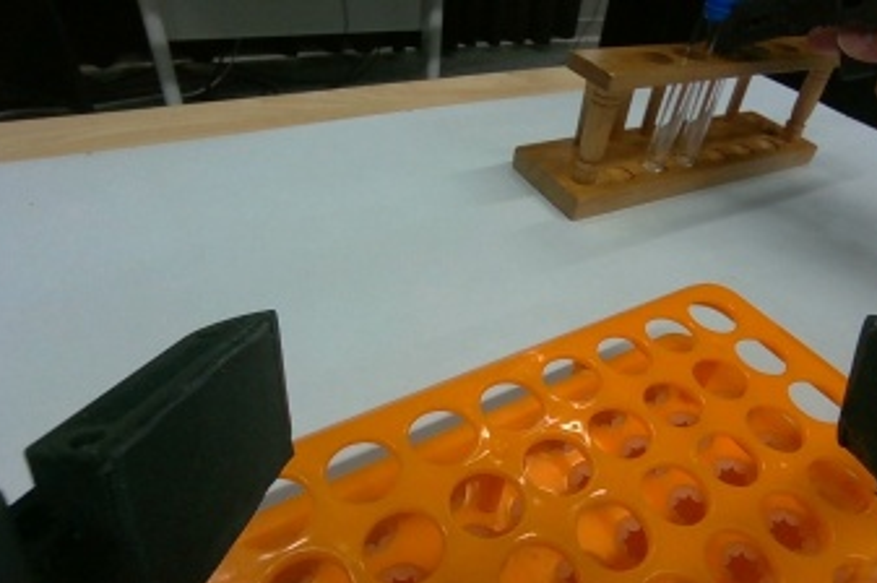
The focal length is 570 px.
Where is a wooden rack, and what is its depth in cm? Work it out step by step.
Pixel: (589, 173)
Edges: (670, 46), (681, 192)
Size in pixels = sqrt((681 - 670)^2 + (192 - 46)^2) = 146 px
True size ≈ 9.2 cm
Depth = focal length * true size / size in pixels = 570 * 9.2 / 146 = 35.9 cm
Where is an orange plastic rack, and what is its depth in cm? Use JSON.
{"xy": [615, 482], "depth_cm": 14.9}
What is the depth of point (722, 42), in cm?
32.1
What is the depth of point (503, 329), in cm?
25.8
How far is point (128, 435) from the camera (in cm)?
5.6
